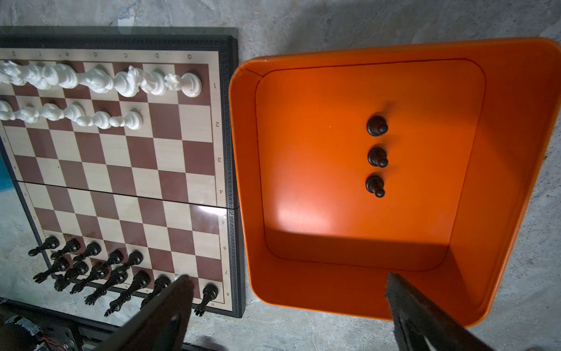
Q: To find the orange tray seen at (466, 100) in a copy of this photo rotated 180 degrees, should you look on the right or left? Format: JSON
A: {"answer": "left"}
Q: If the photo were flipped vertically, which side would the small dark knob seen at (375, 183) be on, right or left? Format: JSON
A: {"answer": "right"}
